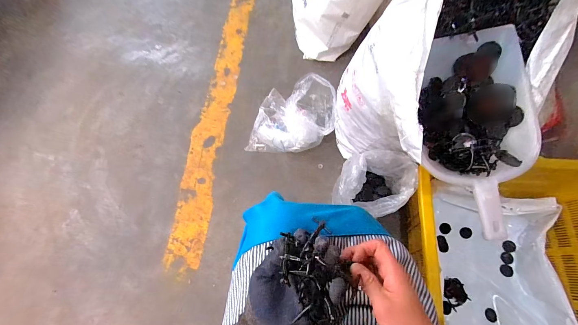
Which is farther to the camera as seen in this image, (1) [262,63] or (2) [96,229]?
(1) [262,63]

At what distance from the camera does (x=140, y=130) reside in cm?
112.5

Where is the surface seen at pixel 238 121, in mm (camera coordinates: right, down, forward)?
(-216, -176, 1116)

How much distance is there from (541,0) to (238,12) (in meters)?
1.287

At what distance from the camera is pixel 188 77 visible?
123.0 centimetres

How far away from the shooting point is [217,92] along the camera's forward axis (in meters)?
1.166

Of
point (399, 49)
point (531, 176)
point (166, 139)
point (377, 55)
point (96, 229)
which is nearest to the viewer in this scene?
point (399, 49)

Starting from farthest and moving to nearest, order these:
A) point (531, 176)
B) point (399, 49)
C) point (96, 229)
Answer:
point (96, 229) → point (531, 176) → point (399, 49)

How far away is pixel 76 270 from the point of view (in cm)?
90.0

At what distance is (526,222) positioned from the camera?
81.1cm

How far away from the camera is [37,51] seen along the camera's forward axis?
129.8cm

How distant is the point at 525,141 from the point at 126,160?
4.038ft

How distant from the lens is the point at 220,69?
1.223 metres

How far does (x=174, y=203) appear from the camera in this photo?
100.4 centimetres

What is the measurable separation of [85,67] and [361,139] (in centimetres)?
135.1

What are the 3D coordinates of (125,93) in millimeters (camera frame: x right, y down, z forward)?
(-752, -320, 1203)

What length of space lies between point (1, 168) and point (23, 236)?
39.5 centimetres

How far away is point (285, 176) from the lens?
39.11 inches

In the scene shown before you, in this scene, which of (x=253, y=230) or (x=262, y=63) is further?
(x=262, y=63)

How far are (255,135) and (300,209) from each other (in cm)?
60.7

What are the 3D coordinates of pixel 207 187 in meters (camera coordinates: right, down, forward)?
(-0.311, 0.097, 1.000)

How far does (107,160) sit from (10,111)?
2.026 ft

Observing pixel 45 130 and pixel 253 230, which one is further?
pixel 45 130
